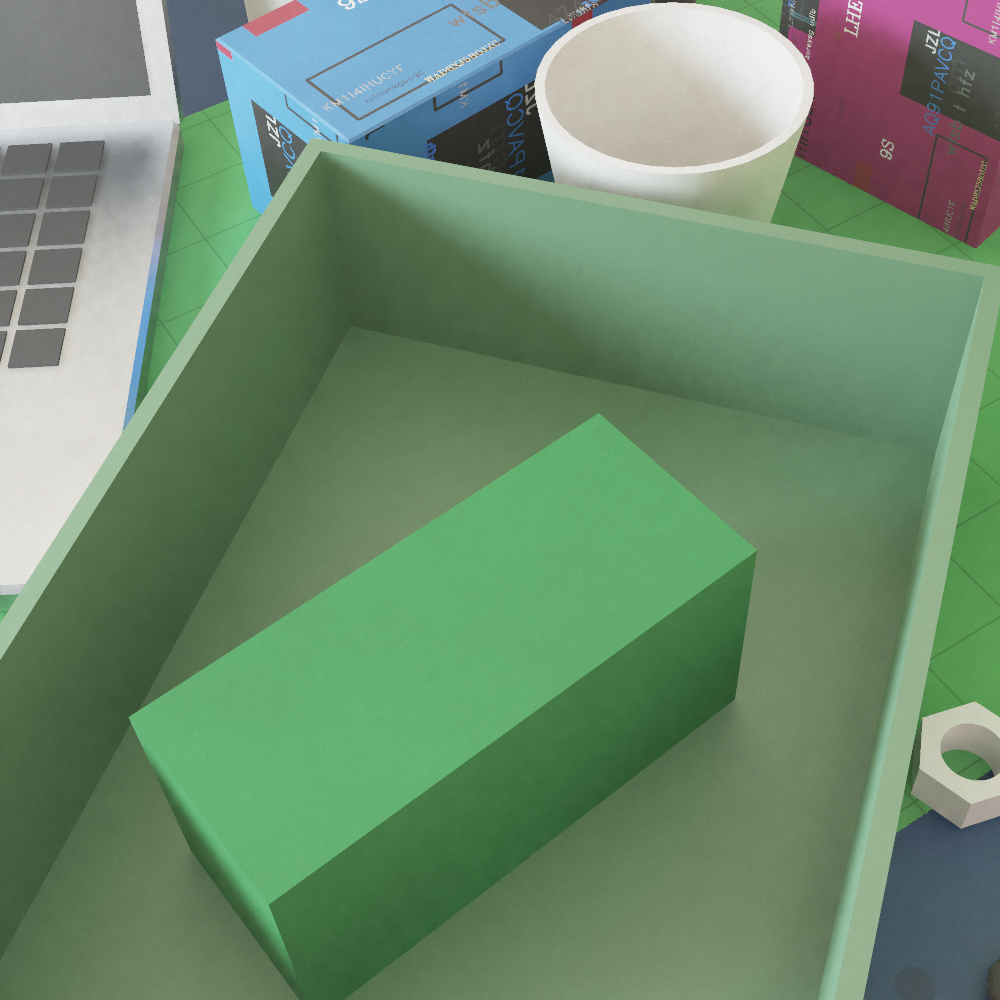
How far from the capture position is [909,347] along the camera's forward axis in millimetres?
426

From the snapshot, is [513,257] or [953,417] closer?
[953,417]

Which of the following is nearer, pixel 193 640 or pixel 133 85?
pixel 193 640

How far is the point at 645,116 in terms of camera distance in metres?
0.501

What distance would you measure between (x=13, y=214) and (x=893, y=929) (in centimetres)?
36.9

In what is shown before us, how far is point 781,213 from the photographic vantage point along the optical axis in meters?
0.528

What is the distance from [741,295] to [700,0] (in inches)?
8.93

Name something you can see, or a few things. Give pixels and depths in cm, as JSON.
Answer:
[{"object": "block", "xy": [452, 705], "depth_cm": 33.1}, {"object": "nut", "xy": [941, 780], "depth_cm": 37.7}]

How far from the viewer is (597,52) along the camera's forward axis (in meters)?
0.480

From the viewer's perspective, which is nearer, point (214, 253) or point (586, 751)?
point (586, 751)

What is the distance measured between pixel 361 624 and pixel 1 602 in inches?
5.53

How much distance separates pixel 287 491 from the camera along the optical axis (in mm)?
457

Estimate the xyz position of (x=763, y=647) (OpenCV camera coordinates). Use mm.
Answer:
(72, 40, 416)

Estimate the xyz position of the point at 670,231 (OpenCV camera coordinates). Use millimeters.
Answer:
(47, -75, 422)

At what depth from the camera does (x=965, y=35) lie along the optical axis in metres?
0.463

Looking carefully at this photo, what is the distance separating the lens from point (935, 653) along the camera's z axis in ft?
1.363

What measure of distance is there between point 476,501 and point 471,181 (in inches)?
4.44

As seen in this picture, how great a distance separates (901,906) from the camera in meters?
0.372
